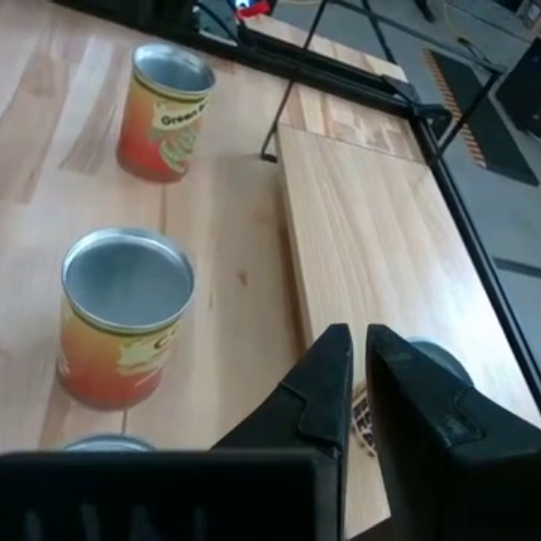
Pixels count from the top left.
What gripper opening do I need for the can @ (x=125, y=272)?
A: 2.3 inches B: 4.4 inches
A: 2.3 inches

Depth to the can @ (x=125, y=272), please.
A: 5.1 inches B: 2.5 inches C: 10.6 inches D: 21.7 inches
C: 10.6 inches

